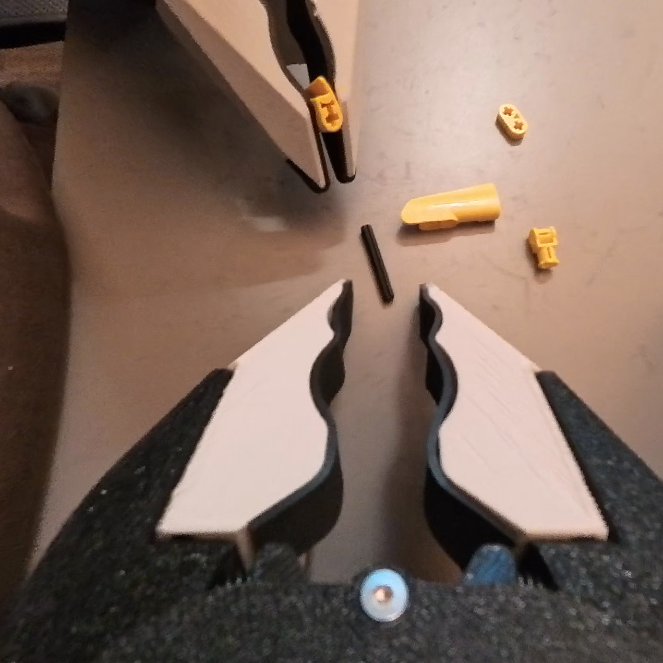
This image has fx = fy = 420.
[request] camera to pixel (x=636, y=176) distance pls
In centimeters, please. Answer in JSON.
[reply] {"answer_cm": 16}
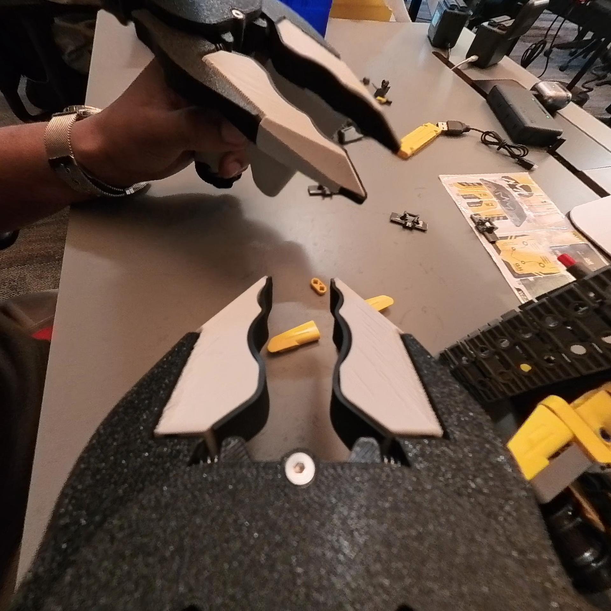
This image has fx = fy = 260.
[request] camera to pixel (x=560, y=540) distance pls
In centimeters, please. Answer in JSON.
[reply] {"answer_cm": 9}
